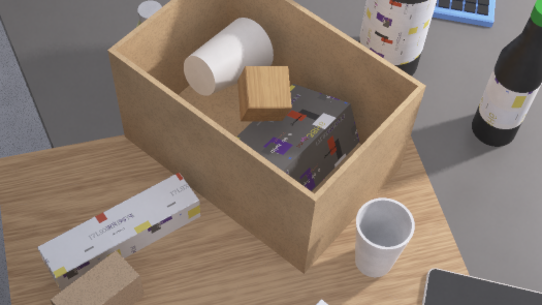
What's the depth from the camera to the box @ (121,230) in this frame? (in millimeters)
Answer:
967 mm
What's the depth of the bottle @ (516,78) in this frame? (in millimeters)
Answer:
991 mm
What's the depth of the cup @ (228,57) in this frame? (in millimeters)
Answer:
998 mm
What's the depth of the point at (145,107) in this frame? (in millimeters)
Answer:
982 mm
